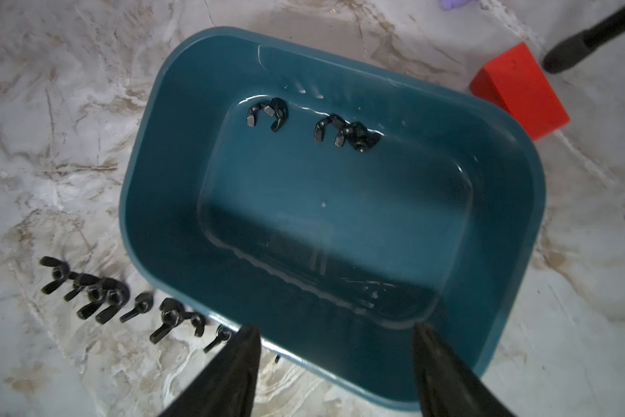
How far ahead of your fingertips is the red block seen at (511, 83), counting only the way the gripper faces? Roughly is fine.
Around 11 centimeters forward.
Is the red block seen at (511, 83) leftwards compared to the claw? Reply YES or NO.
NO
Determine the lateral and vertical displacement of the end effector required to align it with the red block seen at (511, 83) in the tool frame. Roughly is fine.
Move 11 centimeters right and 8 centimeters up.
